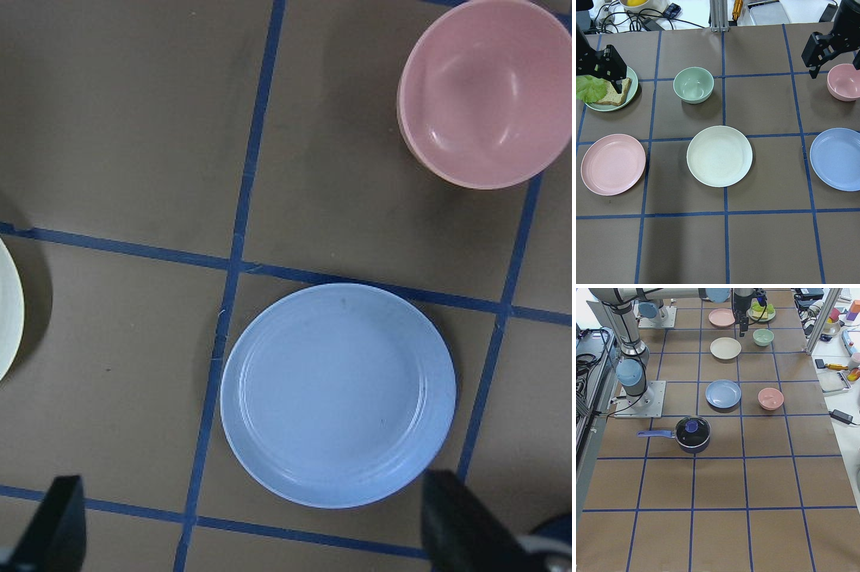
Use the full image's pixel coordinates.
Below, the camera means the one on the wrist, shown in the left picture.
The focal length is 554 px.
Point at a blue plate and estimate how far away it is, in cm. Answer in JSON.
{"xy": [337, 394], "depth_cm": 49.5}
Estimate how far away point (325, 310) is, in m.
0.479
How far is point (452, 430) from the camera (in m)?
0.504
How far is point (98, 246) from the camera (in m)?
0.477
